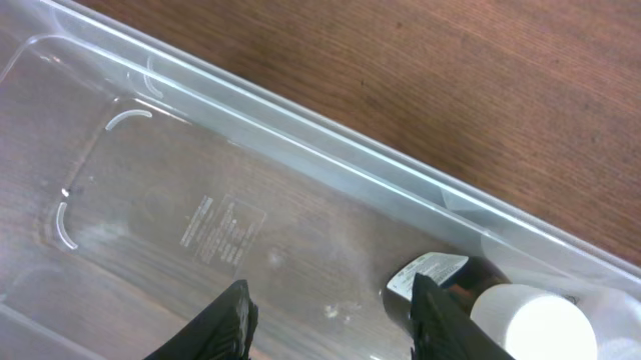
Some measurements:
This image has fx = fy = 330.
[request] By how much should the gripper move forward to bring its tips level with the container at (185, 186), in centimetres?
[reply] 12.2 centimetres.
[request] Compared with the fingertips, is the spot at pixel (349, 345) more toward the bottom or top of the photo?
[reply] The spot at pixel (349, 345) is closer to the bottom edge than the fingertips.
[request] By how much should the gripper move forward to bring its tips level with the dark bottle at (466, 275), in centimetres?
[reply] 3.9 centimetres.
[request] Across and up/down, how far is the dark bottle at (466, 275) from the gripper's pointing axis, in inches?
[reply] Go 2.5 inches right and 1.0 inches down.
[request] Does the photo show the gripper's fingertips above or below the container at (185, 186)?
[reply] The gripper's fingertips appear below the container at (185, 186) in the photo.
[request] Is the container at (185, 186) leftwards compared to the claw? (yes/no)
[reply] Yes
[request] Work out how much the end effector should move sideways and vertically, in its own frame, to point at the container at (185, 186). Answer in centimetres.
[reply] The gripper should go 8.8 centimetres left and 2.3 centimetres down.
